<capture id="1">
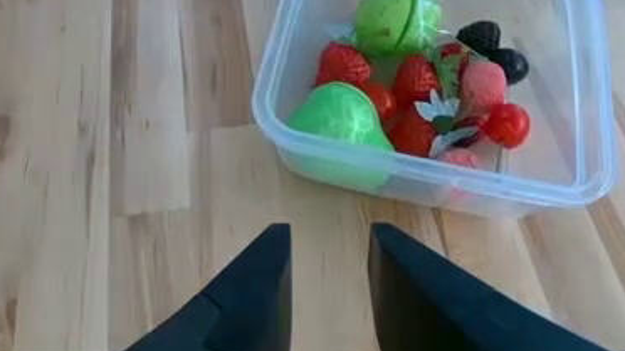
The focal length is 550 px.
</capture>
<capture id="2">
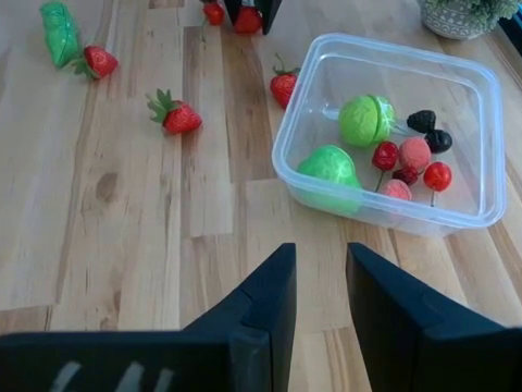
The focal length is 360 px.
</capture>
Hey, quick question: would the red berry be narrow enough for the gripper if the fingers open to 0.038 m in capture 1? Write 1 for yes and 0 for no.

1

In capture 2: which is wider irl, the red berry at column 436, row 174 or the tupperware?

the tupperware

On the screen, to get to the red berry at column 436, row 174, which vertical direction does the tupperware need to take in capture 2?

down

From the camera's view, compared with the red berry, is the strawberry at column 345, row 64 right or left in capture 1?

left

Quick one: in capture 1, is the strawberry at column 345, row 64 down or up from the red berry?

up

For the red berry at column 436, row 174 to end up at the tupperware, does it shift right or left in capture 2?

left

